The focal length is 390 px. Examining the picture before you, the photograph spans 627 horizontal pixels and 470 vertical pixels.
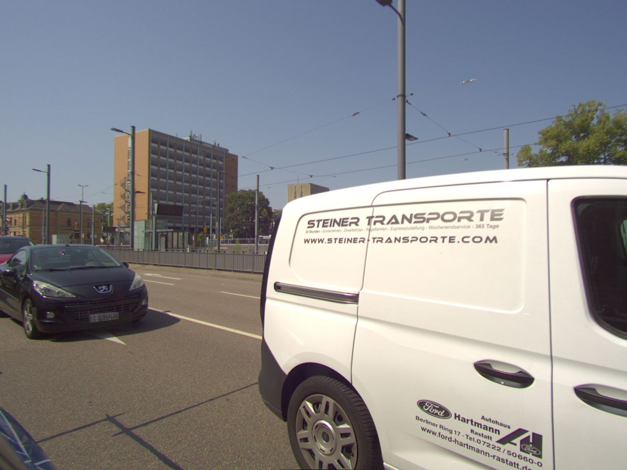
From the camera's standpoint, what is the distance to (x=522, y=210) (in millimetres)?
1675

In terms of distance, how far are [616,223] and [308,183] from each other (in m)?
1.66

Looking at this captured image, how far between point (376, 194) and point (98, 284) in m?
5.67

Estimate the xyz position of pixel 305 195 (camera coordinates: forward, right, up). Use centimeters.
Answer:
(266, -6, 26)

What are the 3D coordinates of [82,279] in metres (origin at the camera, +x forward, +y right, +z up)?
(6.07, -3.54, -0.66)

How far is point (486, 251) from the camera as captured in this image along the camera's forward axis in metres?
1.62

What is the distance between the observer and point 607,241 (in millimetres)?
1411

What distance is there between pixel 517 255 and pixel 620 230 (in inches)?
14.2

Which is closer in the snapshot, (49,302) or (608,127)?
(608,127)

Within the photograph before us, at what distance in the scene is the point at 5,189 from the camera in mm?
52854

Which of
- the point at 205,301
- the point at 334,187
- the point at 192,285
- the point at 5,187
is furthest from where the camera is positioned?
the point at 5,187

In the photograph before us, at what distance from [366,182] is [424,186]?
0.43m

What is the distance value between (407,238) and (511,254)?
0.51m

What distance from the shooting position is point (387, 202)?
217 cm

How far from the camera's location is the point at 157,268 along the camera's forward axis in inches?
870

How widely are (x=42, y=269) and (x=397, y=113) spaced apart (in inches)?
299

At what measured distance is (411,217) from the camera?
2.02 metres

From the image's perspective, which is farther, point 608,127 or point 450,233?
point 450,233

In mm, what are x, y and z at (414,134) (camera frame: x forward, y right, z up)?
(2034, 532, 511)

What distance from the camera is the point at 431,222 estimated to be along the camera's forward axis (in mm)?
1878

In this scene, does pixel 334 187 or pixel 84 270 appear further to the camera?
pixel 84 270

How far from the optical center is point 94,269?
655 cm

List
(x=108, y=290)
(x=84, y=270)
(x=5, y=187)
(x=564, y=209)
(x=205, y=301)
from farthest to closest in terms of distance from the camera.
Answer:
1. (x=5, y=187)
2. (x=205, y=301)
3. (x=84, y=270)
4. (x=108, y=290)
5. (x=564, y=209)
